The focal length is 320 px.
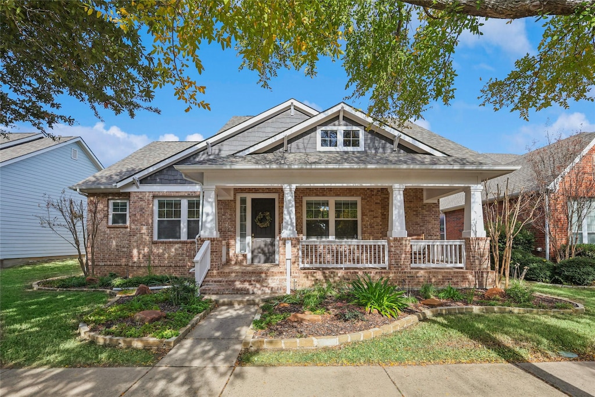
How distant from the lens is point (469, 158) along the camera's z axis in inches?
385

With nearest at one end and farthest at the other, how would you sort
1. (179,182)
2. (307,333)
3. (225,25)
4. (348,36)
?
(225,25) → (307,333) → (348,36) → (179,182)

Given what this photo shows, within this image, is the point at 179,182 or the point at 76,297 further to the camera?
the point at 179,182

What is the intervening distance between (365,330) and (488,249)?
586 centimetres

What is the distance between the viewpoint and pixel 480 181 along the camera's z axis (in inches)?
374

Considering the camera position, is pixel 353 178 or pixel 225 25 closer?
pixel 225 25

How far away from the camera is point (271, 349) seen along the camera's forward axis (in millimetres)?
4930

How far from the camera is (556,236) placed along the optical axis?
1217cm

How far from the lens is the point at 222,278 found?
8.85 m

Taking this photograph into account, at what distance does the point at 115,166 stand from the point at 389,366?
44.6ft

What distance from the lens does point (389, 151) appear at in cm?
1045

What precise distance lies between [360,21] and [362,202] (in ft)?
20.2

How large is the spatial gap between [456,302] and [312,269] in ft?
12.3

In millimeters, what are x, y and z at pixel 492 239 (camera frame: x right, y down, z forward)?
(5417, 1130, 8891)

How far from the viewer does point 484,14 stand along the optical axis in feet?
12.9

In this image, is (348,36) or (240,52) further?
(348,36)

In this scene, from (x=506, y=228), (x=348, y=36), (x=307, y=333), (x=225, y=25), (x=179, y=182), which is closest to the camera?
(x=225, y=25)

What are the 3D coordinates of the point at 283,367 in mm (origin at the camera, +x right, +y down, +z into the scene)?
(-185, 2296, 4344)

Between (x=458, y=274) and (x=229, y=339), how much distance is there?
6749 mm

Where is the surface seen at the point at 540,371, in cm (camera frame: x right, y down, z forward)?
(320, 228, 421)

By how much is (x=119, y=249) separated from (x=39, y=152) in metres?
9.43

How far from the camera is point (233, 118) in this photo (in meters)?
14.9

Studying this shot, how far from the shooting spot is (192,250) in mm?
11938
